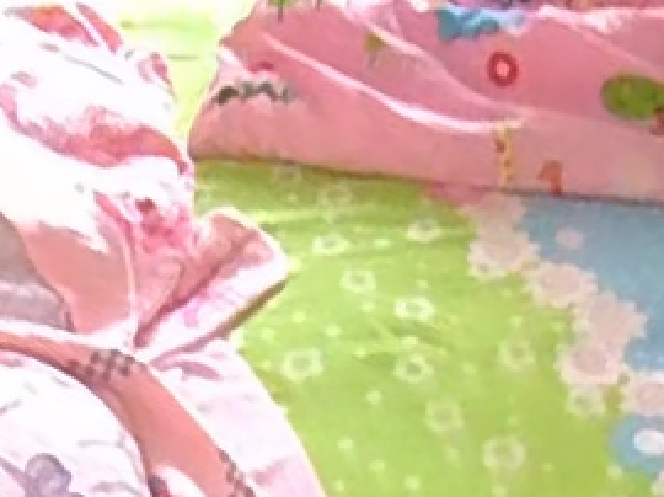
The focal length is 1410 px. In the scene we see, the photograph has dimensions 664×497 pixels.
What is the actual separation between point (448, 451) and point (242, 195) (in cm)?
34.2

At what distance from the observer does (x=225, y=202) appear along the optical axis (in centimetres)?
121.9

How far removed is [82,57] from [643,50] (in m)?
0.503

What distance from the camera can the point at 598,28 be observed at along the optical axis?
1.314 metres

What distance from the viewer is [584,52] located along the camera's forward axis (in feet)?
4.281

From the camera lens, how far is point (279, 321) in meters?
1.115

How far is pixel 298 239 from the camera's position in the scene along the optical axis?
1195mm

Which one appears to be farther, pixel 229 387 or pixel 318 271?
pixel 318 271

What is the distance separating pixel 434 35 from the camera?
1325mm

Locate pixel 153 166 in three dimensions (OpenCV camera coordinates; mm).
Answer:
(-150, -70, 1192)

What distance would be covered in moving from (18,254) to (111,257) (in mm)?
74

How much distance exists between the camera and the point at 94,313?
1.046 metres

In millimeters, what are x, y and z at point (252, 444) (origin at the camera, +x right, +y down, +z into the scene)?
(-57, 140, 1005)

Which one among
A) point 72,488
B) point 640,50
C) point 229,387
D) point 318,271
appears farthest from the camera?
point 640,50

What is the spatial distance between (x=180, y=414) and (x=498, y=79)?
497 mm

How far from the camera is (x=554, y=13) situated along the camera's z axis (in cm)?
132.2

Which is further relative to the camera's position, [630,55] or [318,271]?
[630,55]

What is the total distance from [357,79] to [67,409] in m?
0.479

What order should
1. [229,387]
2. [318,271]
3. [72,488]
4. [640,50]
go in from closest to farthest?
[72,488]
[229,387]
[318,271]
[640,50]

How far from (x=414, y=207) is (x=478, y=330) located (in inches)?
6.60

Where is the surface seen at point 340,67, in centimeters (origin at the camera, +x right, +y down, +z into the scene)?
(0.7, -16.4, 130.3)

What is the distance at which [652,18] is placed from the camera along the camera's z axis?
1304 millimetres

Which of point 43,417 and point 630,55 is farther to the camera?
point 630,55
